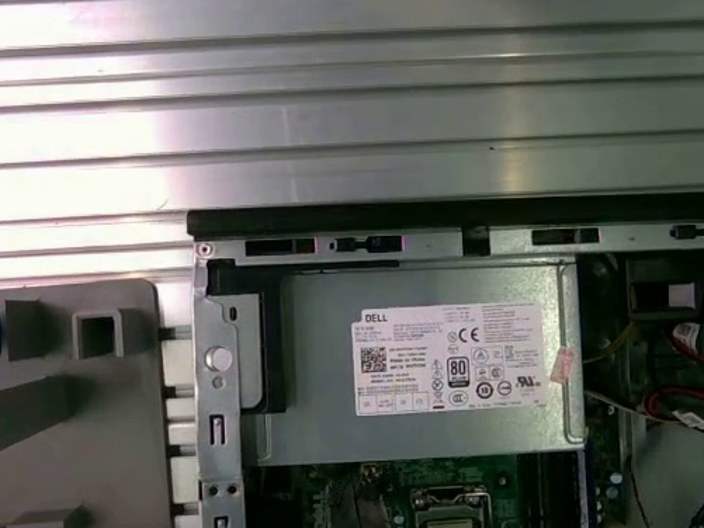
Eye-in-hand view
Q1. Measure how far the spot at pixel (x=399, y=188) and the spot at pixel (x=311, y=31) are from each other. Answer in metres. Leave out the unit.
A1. 0.126

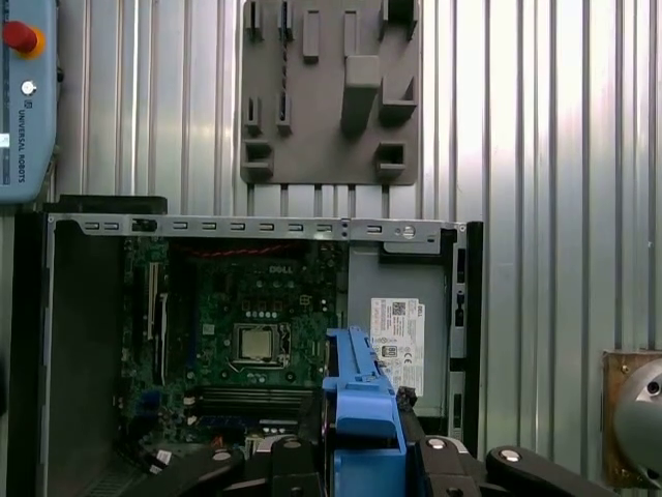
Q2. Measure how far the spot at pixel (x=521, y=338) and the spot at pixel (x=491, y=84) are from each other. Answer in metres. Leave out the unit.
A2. 0.303

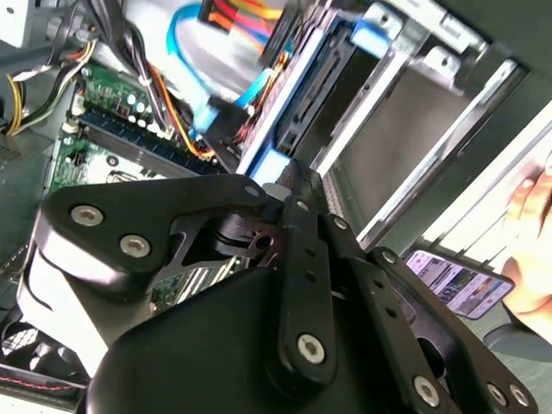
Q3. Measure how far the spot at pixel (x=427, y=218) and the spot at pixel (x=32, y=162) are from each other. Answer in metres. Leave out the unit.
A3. 0.335

